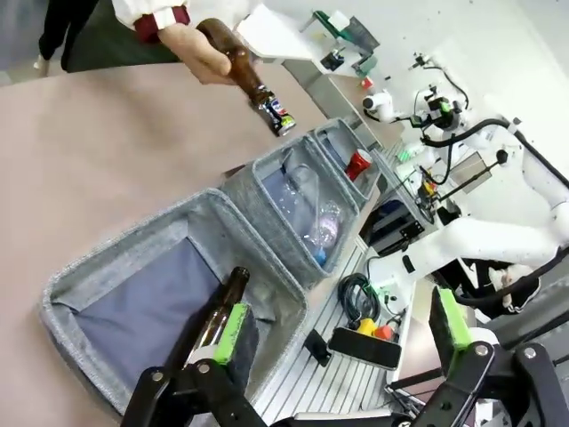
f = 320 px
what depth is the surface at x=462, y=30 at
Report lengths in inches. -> ~98.4 inches
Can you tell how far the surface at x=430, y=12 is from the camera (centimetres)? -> ~257.9 centimetres
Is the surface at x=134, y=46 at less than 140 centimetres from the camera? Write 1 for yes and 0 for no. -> 1
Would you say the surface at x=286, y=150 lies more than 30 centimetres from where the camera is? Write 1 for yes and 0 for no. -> 1
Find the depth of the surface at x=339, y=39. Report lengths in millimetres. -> ~1832 millimetres
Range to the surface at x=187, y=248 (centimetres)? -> ~43.9 centimetres
